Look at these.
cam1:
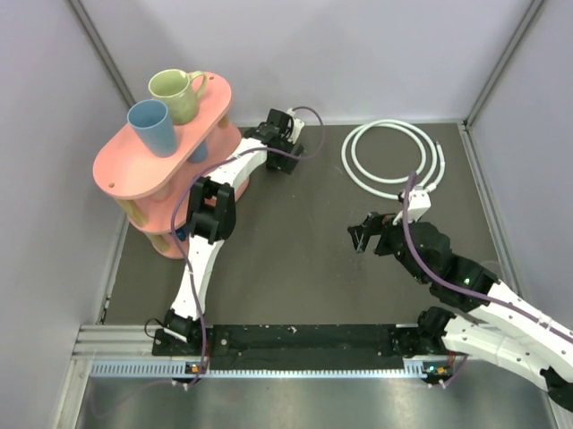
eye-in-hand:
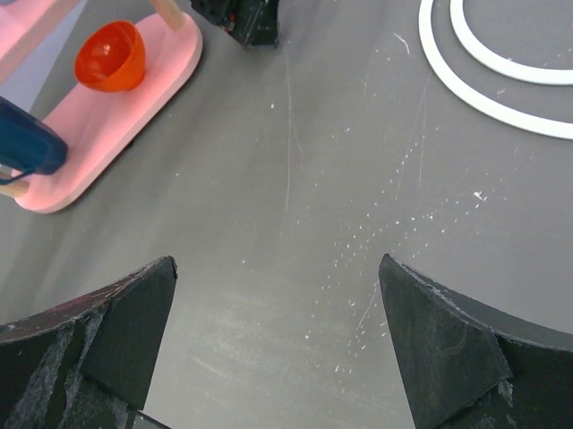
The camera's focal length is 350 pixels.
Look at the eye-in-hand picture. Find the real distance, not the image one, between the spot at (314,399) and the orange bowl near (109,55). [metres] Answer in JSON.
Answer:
{"answer_m": 0.538}
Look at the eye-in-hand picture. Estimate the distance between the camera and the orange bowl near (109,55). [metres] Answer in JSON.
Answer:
{"answer_m": 0.516}
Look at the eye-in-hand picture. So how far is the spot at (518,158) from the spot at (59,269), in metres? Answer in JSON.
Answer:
{"answer_m": 0.595}
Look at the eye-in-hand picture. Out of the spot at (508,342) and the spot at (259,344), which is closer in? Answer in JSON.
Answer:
{"answer": "spot at (508,342)"}
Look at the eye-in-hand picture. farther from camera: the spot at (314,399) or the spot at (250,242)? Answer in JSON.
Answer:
{"answer": "spot at (250,242)"}
